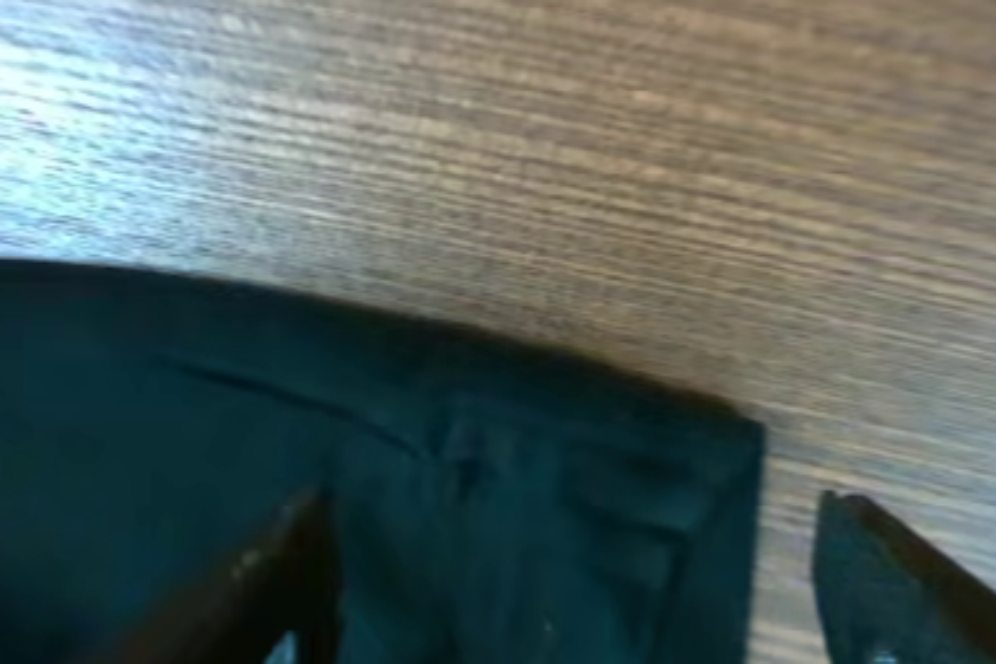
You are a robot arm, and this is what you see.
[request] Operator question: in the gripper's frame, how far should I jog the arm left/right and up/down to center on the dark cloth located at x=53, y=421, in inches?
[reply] 3.7 inches left / 0.8 inches down.
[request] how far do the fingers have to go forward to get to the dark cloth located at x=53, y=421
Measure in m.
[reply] 0.045 meters.
